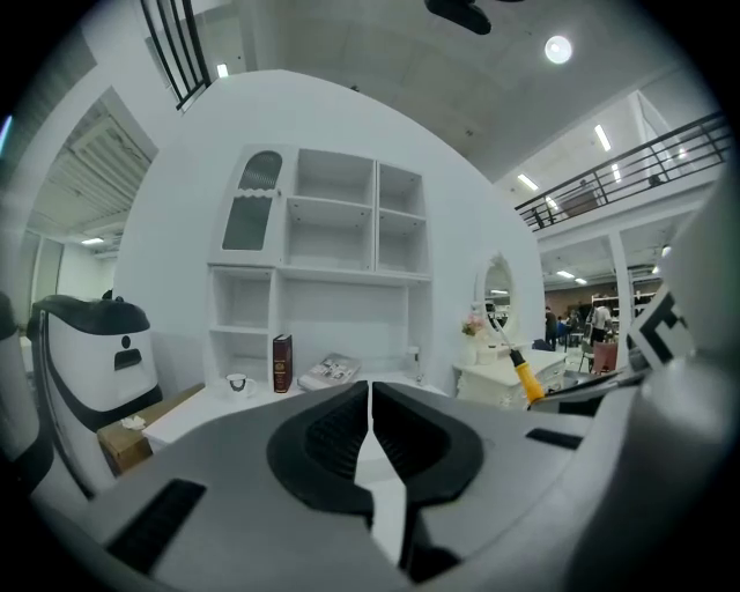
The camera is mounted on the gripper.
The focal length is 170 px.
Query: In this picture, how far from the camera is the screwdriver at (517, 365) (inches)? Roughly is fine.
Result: Seen from the camera, the screwdriver at (517, 365) lies at a depth of 6 inches.
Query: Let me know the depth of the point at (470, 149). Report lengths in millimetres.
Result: The depth of the point at (470, 149) is 4259 millimetres.
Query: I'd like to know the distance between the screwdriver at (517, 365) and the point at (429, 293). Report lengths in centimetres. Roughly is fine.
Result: The 3D distance between the screwdriver at (517, 365) and the point at (429, 293) comes to 69 centimetres.
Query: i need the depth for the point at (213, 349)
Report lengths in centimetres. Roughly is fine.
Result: The point at (213, 349) lies at roughly 58 centimetres from the camera.
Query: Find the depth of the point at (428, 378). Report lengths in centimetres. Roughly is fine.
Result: The distance from the camera to the point at (428, 378) is 79 centimetres.
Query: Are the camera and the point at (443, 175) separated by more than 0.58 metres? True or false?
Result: True.
